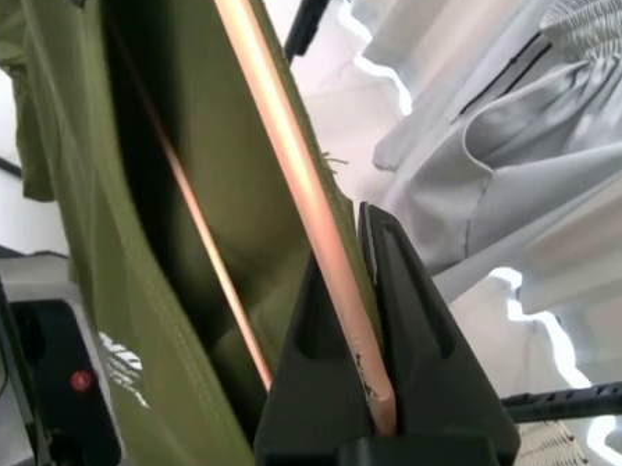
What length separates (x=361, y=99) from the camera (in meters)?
1.533

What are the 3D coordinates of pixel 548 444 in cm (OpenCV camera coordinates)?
(40.6, 36.1, 75.0)

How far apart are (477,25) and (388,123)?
0.400 m

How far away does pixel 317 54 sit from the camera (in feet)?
5.097

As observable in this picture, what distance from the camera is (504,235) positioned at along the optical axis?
0.411 metres

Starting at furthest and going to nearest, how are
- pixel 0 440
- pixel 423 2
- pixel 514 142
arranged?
pixel 423 2, pixel 514 142, pixel 0 440

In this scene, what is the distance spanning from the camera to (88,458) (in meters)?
0.637

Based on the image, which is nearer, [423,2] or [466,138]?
[466,138]

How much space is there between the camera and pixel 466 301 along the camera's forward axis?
1.327 m

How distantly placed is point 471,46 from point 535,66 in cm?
97.5

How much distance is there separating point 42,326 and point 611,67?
78.6 cm

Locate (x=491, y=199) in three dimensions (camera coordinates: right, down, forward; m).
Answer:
(0.167, -0.031, 0.409)

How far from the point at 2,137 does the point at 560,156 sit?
116.0 centimetres

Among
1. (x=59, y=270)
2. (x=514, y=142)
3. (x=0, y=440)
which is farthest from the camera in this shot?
(x=59, y=270)

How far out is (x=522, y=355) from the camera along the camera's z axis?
131.6 cm

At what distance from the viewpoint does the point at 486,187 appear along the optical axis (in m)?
0.409

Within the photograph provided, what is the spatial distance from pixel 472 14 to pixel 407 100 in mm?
366

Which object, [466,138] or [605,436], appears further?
[605,436]

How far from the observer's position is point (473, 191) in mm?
423

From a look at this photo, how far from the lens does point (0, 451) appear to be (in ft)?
0.933

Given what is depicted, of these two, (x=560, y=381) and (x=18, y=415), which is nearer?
(x=18, y=415)

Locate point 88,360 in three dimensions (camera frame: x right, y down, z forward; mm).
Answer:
(-344, 198, 698)

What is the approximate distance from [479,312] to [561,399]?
2.544ft
